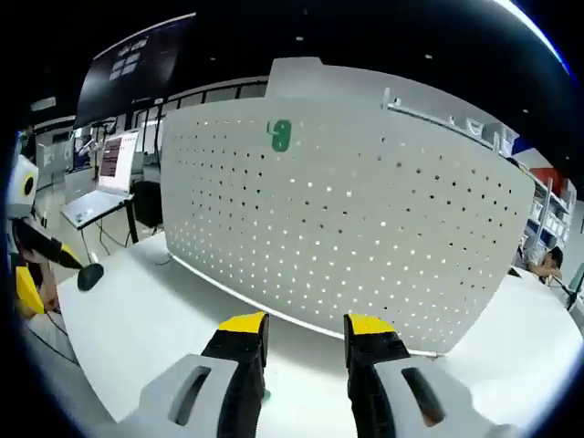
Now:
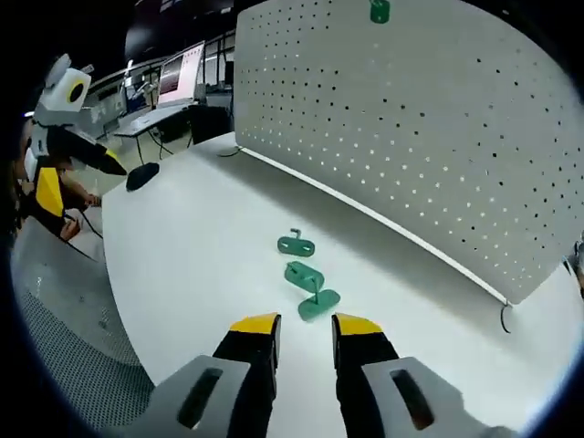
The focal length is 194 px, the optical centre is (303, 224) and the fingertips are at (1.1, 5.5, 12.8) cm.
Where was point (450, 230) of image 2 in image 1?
[384, 307]
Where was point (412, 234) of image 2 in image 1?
[335, 332]
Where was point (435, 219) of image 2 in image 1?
[368, 301]
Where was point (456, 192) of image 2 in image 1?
[385, 275]
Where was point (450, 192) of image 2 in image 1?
[379, 277]
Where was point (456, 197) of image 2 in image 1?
[386, 279]
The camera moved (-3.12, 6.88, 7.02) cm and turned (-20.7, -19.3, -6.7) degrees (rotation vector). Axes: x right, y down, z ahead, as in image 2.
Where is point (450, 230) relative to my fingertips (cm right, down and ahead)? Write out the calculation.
Same point in image 1: (384, 307)
Lens distortion: too large to triangulate
Estimated depth ≈ 21.6 cm
Right of the camera ≈ 20.7 cm
Down from the camera ≈ 0.9 cm
From the fingertips = (right, down, depth) - fingertips = (20.7, 0.9, 21.6) - (1.1, 5.5, 12.8) = (19.6, -4.6, 8.8) cm
Between the fingers? no
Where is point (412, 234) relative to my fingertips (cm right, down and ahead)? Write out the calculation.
Same point in image 1: (335, 332)
Lens distortion: too large to triangulate
Estimated depth ≈ 26.4 cm
Right of the camera ≈ 16.8 cm
Down from the camera ≈ 1.5 cm
From the fingertips = (right, down, depth) - fingertips = (16.8, 1.5, 26.4) - (1.1, 5.5, 12.8) = (15.7, -4.0, 13.6) cm
Between the fingers? no
